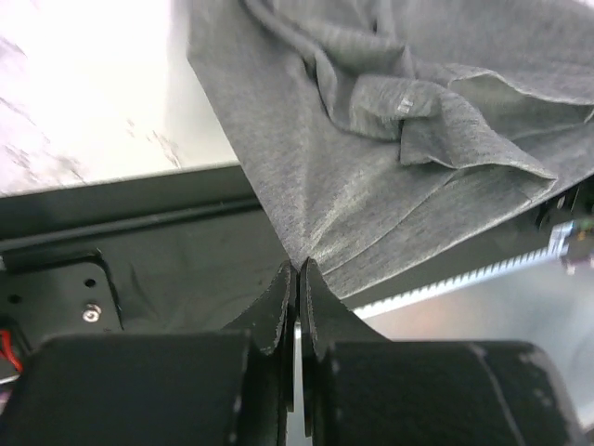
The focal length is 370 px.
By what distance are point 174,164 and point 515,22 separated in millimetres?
234

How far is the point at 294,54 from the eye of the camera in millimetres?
218

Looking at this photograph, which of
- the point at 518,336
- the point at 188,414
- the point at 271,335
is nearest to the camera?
the point at 188,414

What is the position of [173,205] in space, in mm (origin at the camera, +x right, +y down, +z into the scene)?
(-85, -13, 241)

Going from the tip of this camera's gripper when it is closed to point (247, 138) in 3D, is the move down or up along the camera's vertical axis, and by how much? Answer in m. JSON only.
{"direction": "up", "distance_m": 0.066}

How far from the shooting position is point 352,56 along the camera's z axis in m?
0.22

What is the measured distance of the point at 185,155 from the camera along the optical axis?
0.759ft

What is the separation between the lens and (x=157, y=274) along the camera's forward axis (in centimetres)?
25.1

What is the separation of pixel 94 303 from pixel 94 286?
12 mm

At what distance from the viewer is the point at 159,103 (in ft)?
0.70

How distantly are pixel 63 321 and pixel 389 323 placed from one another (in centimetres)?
28.0

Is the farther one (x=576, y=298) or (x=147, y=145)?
(x=576, y=298)

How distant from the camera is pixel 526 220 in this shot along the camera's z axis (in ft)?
1.28

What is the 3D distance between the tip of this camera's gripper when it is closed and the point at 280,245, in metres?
0.13

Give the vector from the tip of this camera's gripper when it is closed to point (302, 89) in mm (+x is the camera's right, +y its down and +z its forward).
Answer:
(2, -98, 64)

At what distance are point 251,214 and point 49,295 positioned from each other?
0.14m

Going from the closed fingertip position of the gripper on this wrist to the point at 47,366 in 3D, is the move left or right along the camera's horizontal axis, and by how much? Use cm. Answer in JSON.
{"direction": "left", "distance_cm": 2.1}

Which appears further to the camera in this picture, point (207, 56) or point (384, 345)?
point (207, 56)

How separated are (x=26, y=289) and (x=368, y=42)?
0.25m

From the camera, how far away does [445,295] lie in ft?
1.27

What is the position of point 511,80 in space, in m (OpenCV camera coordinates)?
(0.133, -0.091, 0.227)

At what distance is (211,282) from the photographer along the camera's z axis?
0.883ft

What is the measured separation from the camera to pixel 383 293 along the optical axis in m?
0.35

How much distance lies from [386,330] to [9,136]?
0.34m

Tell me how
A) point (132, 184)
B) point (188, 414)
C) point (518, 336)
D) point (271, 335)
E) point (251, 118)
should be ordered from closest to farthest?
point (188, 414), point (271, 335), point (251, 118), point (132, 184), point (518, 336)

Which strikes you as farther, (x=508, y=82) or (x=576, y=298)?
(x=576, y=298)

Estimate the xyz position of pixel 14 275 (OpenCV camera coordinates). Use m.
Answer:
(-0.171, 0.030, 0.214)
